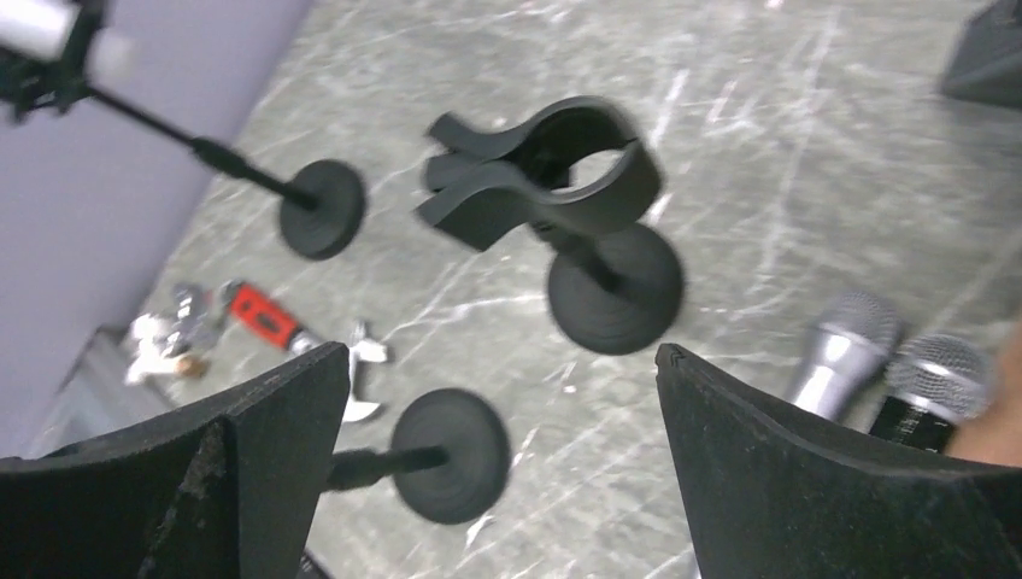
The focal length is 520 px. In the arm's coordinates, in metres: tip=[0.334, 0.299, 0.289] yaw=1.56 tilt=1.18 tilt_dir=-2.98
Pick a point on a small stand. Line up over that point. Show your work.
Small stand: pixel (615, 282)
Spot straight below the gripper: (656, 403)
Gap right in the picture ≈ -0.021 m
Gap up in the picture ≈ 0.089 m
Picture right, in the arm's axes = (cos(yaw), sin(yaw)) = (cos(1.56), sin(1.56)) = (0.011, 1.000)
Picture up, in the arm's axes = (-sin(yaw), cos(yaw)) = (-1.000, 0.011)
Move = gap right · picture right + gap up · picture up = -0.021 · (0.011, 1.000) + 0.089 · (-1.000, 0.011) = (-0.089, -0.020) m
New position = tip + move = (0.334, 0.299) + (-0.089, -0.020) = (0.245, 0.279) m
Distance to move = √((-0.089)² + (-0.020)²) = 0.091 m
Lined up to begin with (within 0.02 m)? 0.091 ≥ 0.02, so no
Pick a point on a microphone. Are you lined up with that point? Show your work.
Microphone: pixel (941, 370)
Spot straight below the gripper: (656, 403)
Gap right in the picture ≈ 0.169 m
Gap up in the picture ≈ 0.012 m
Picture right, in the arm's axes = (cos(yaw), sin(yaw)) = (cos(1.56), sin(1.56)) = (0.011, 1.000)
Picture up, in the arm's axes = (-sin(yaw), cos(yaw)) = (-1.000, 0.011)
Move = gap right · picture right + gap up · picture up = 0.169 · (0.011, 1.000) + 0.012 · (-1.000, 0.011) = (-0.010, 0.169) m
New position = tip + move = (0.334, 0.299) + (-0.010, 0.169) = (0.324, 0.468) m
Distance to move = √((-0.010)² + 0.169²) = 0.169 m
Lined up (within 0.02 m)? 0.169 ≥ 0.02, so no
